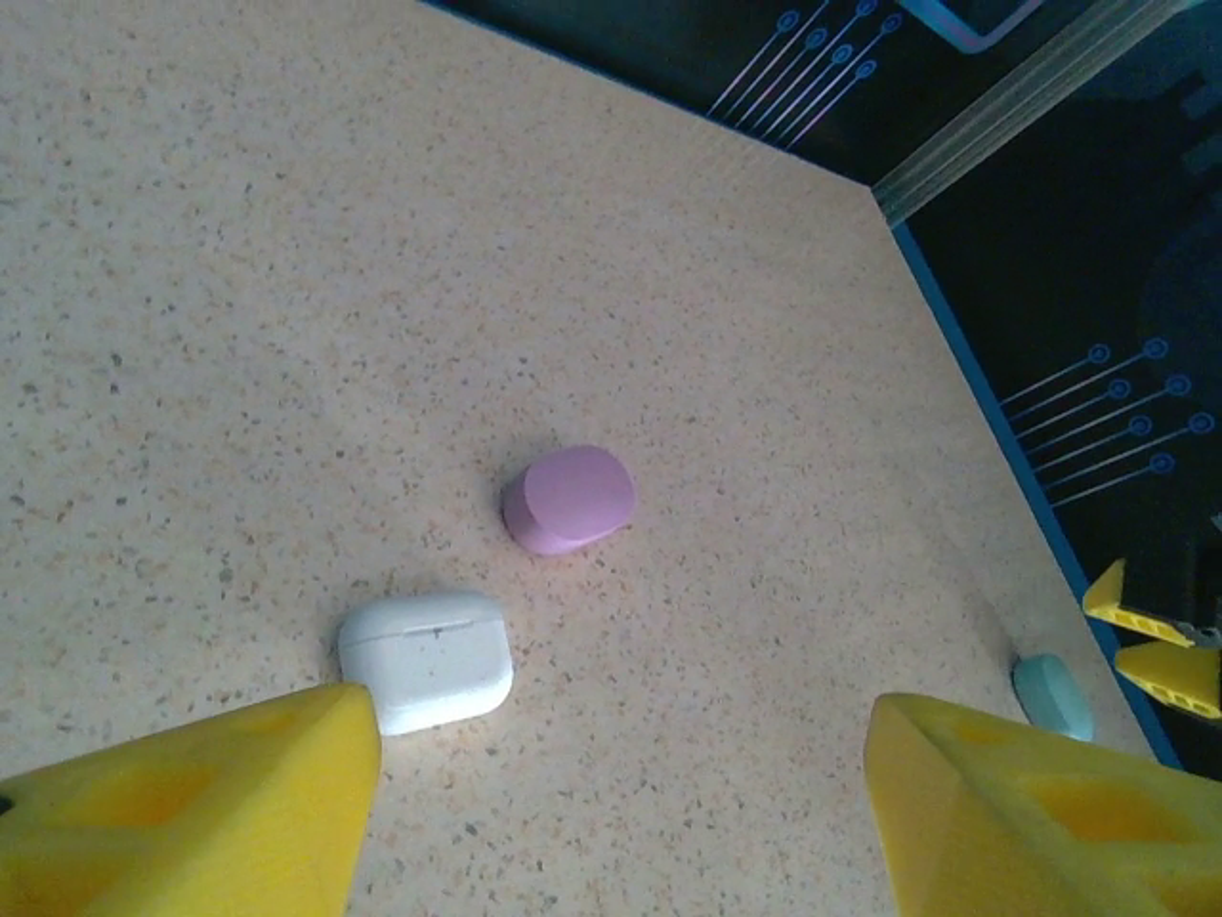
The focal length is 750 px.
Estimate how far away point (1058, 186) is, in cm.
69.4
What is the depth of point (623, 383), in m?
0.400
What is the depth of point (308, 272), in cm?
31.3
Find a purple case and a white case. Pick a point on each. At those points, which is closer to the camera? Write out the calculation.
Purple case: at (569, 499), depth ~ 30.9 cm
White case: at (426, 661), depth ~ 24.6 cm
Compare the depths: 24.6 < 30.9
Closer: white case
